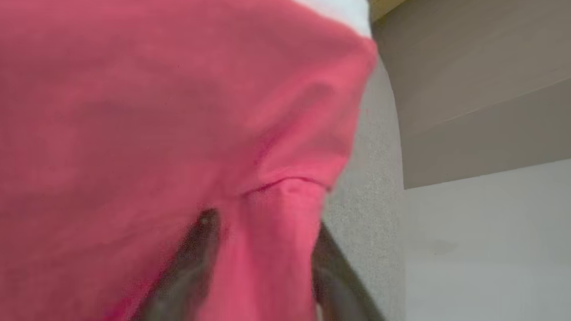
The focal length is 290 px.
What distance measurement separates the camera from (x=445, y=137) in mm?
409

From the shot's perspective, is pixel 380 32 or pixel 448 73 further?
pixel 380 32

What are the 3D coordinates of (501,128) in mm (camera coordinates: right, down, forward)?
(266, -38, 389)

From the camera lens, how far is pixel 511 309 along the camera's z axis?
47.1 cm

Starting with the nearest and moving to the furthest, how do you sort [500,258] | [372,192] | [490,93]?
1. [372,192]
2. [490,93]
3. [500,258]

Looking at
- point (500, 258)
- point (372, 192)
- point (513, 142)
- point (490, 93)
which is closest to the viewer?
point (372, 192)

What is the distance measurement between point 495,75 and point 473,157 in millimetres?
182

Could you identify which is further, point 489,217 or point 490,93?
point 489,217

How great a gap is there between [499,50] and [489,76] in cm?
2.7

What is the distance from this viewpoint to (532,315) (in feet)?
1.476

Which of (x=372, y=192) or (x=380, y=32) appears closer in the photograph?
(x=372, y=192)

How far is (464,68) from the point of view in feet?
1.197

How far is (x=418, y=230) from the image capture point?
2.011 ft

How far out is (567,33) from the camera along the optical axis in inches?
11.48

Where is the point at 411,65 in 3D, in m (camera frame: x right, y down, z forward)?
(0.164, -0.125, 0.417)

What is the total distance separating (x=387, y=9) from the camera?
0.429m

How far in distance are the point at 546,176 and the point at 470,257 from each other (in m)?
0.176

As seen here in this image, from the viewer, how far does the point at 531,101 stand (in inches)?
12.97

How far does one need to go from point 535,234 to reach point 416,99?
0.314 m

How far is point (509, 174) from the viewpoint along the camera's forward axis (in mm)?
540

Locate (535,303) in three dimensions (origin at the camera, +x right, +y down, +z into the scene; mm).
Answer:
(388, 221, 453)

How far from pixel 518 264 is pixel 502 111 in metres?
0.299

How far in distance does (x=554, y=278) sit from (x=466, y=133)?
0.279m
